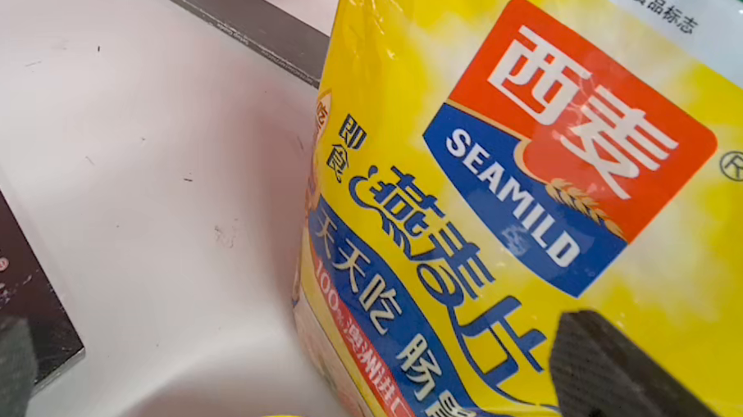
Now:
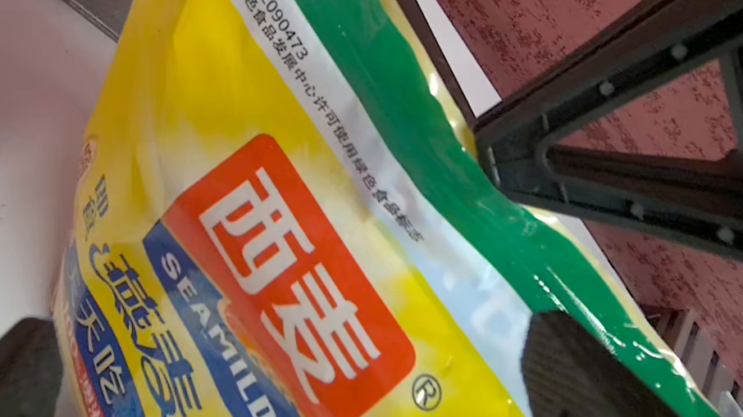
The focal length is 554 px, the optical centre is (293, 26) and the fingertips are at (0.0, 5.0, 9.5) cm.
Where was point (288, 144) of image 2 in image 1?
out of view
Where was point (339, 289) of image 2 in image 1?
[622, 101]
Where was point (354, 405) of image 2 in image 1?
[663, 190]
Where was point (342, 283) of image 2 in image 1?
[624, 95]
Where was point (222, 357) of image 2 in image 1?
[514, 216]
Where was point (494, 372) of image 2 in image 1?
out of view
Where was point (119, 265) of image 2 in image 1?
[389, 180]
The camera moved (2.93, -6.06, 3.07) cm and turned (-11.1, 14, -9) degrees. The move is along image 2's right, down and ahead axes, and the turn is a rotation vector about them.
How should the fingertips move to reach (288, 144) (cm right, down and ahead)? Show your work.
Same point in image 1: out of view, so can't triangulate
Depth ≈ 13.8 cm
Right of the camera = (x − centre x) × depth ÷ focal length = (288 − 293) × 13.8 ÷ 554 = -0.1 cm
Down from the camera = (y − centre y) × depth ÷ focal length = (144 − 26) × 13.8 ÷ 554 = 2.9 cm
Offset = (right, down, depth) − fingertips = (-0.1, 2.9, 13.8) − (0.0, 5.0, 9.5) = (-0.1, -2.1, 4.3) cm
Between the fingers? no
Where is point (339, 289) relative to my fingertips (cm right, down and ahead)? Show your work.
Same point in image 1: (622, 101)
Lens distortion: small
With the camera's turn undone = (622, 101) rotated by (11.1, -14, 9) degrees = (451, 26)
Parallax in y = 26 − 289 = -263 px
Pixels from centre = 26 − 26 = 0 px
Depth = (focal length × move down − pixels from centre × move ahead) ÷ parallax = (554 × (-6.06) − 0 × 3.07) ÷ (-263) = (-3357.24 − 0) ÷ (-263) = -3357.24 ÷ (-263) = 12.8 cm
Right of the camera ≈ 1.1 cm
Down from the camera ≈ 5.7 cm
Offset = (right, down, depth) − fingertips = (1.1, 5.7, 12.8) − (0.0, 5.0, 9.5) = (1.1, 0.7, 3.3) cm
Between the fingers? no
